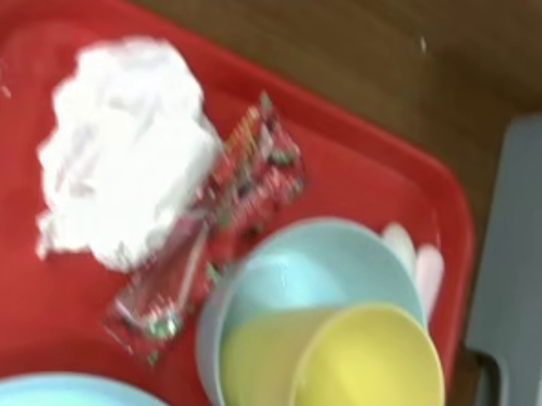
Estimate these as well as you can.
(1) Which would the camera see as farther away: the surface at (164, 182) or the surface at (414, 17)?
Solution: the surface at (414, 17)
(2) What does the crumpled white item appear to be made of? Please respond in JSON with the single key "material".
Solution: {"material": "paper"}
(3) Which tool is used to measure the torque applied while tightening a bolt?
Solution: A torque wrench
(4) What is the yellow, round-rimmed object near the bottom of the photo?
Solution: It is a yellow cup.
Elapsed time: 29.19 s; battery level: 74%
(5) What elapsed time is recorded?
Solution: The recorded elapsed time is 29.19 seconds.
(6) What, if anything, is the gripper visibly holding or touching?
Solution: Nothing visible
